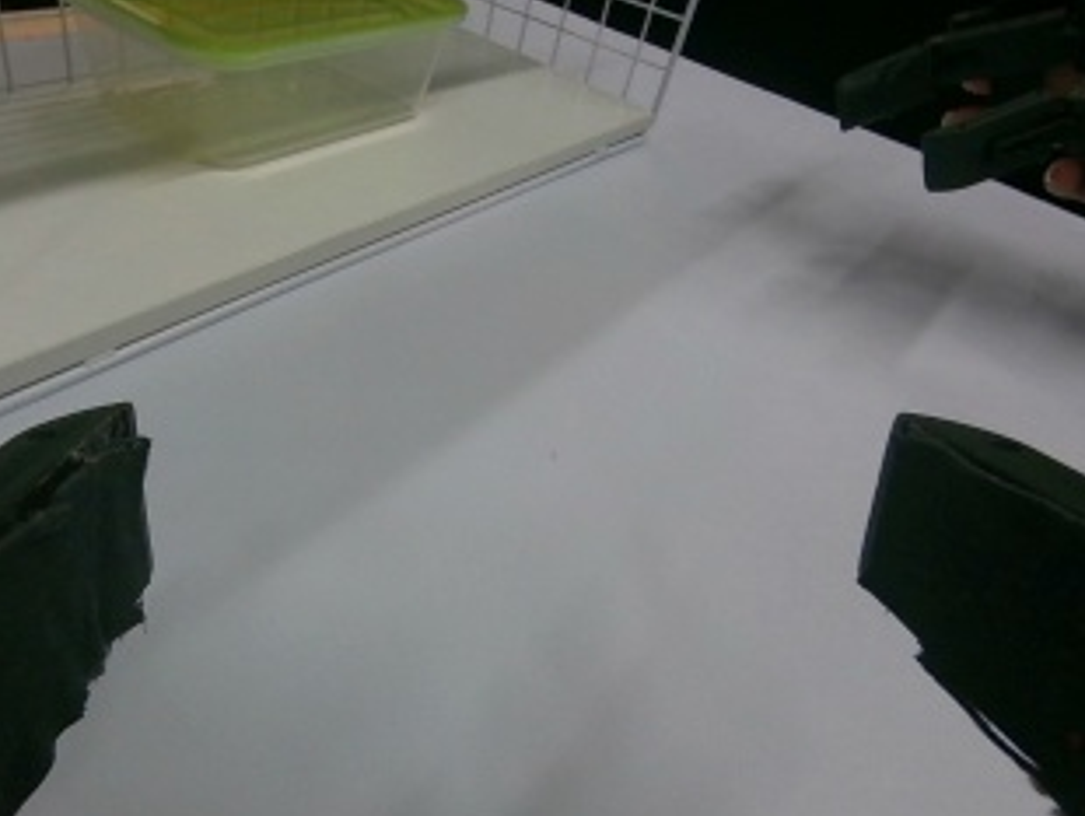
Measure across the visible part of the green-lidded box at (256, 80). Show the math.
Actual size: about 14.1 cm
Opposite edges: (99, 80), (428, 80)
Size in pixels = 428 - 99 = 329 px
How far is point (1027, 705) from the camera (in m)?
0.071
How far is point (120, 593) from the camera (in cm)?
8.3
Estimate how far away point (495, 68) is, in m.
0.438
